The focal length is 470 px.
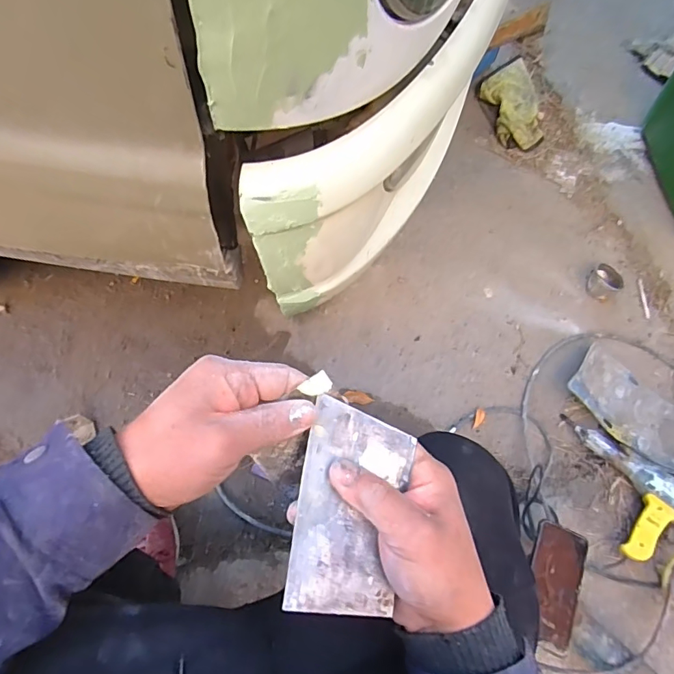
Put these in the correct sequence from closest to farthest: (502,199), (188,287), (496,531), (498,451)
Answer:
(496,531) < (498,451) < (188,287) < (502,199)

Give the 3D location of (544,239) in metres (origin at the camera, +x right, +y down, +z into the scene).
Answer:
(0.468, -0.220, 1.047)

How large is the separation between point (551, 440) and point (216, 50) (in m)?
0.84

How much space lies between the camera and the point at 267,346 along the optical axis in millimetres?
927

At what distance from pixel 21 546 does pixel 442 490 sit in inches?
9.58

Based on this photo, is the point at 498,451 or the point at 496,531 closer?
the point at 496,531

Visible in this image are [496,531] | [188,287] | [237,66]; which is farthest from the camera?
[188,287]

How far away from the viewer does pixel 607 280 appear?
99.3cm

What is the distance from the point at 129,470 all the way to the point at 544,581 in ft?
2.06

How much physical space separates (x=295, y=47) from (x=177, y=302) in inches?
29.45

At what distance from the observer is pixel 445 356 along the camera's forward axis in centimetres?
93.4

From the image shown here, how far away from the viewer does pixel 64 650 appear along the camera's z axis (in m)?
0.32

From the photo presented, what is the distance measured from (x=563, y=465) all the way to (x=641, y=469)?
4.74 inches

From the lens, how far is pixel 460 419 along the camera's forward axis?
884 mm

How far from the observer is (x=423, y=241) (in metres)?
1.02

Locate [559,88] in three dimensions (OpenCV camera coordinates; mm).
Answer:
(581, -647, 1214)

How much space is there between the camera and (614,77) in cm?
122.5

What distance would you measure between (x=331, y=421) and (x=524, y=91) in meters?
1.22

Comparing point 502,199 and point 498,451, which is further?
point 502,199

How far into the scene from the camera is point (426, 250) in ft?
3.33

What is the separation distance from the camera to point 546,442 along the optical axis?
0.86 meters

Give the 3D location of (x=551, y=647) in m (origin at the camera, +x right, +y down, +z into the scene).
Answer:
(0.284, 0.410, 0.615)

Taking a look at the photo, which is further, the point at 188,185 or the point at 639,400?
the point at 639,400
